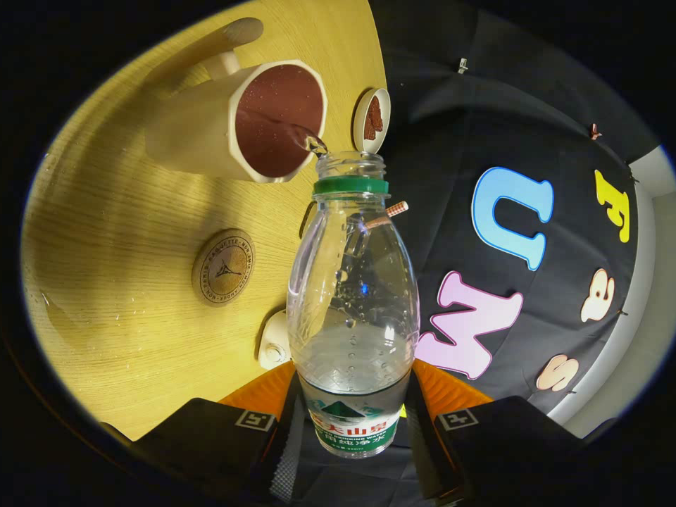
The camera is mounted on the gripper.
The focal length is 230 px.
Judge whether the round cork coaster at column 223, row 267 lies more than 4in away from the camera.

Yes.

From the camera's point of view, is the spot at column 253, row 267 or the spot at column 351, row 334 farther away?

The spot at column 253, row 267.

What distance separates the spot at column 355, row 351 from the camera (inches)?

Around 3.4in.

